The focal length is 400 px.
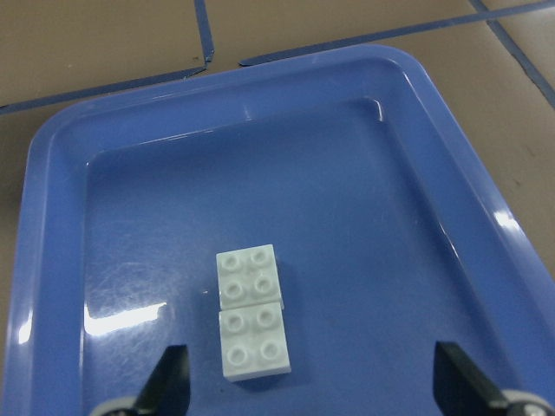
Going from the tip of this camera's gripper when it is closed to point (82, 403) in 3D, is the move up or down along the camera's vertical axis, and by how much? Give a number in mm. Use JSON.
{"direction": "down", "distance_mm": 43}

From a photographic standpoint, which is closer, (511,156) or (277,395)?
(277,395)

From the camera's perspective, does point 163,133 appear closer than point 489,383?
No

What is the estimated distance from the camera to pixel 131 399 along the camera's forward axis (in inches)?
7.90

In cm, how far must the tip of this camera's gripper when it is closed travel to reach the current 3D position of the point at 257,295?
5.5

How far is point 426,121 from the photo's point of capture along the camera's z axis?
0.250 meters

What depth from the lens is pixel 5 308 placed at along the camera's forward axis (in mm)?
237

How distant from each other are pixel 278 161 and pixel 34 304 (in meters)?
0.165

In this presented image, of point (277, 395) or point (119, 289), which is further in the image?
point (119, 289)

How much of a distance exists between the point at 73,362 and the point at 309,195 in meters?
0.164

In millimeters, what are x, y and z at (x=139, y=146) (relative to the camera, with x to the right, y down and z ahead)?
(-101, -45, 292)

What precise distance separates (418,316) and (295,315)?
0.216ft

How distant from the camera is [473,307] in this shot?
0.706ft

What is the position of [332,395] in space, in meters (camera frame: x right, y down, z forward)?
(0.026, 0.093, 0.200)

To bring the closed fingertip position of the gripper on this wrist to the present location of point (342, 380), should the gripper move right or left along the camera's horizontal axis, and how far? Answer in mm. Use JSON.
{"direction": "right", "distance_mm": 20}

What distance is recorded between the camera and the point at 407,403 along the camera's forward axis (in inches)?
7.69

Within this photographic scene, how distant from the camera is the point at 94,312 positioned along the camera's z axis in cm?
23.1

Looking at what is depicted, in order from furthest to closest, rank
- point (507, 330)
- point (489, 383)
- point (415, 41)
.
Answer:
1. point (415, 41)
2. point (507, 330)
3. point (489, 383)

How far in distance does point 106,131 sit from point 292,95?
0.438ft

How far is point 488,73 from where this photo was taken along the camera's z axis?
0.307 m

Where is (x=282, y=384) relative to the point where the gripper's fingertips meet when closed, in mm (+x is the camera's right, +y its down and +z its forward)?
(-10, 32, 44)

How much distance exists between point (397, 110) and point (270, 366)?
0.612 ft

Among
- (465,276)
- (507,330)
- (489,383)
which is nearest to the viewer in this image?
(489,383)

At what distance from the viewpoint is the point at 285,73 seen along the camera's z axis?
0.279 meters

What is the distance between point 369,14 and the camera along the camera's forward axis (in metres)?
0.355

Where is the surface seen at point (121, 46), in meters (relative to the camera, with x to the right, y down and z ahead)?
(-0.139, -0.143, 0.356)

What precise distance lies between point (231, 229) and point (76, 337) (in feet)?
0.343
